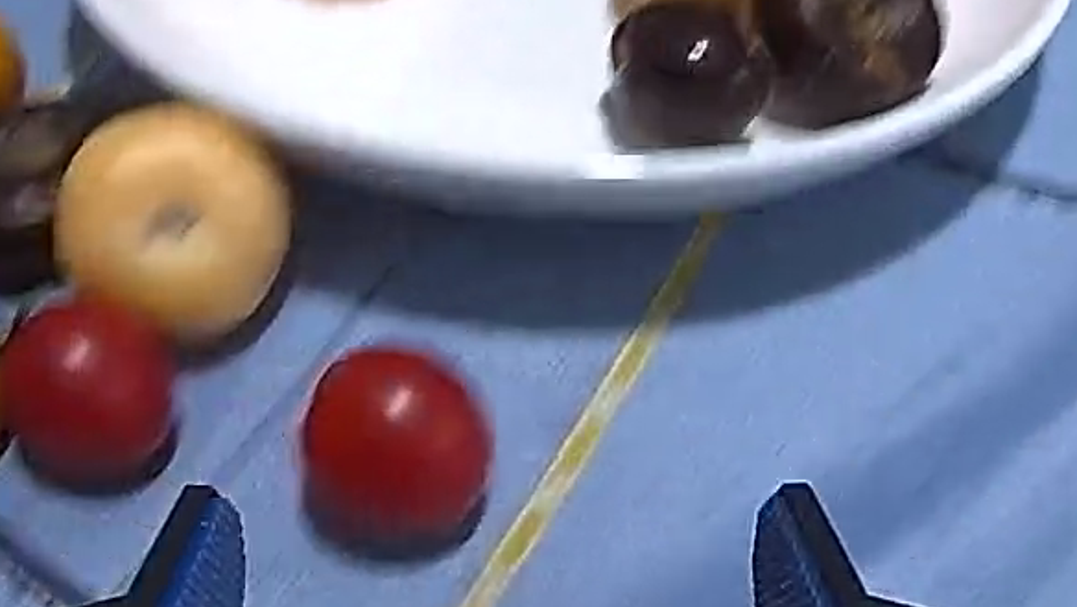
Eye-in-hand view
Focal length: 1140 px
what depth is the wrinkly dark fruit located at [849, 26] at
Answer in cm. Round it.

The wrinkly dark fruit located at [849, 26] sits about 22 centimetres away.

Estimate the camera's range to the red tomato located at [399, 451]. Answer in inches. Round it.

7 inches from the camera.

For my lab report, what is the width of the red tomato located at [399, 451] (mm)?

About 29 millimetres.

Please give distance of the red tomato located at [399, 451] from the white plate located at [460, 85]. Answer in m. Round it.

Estimated: 0.10 metres.

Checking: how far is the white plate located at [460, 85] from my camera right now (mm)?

248 millimetres, roughly.

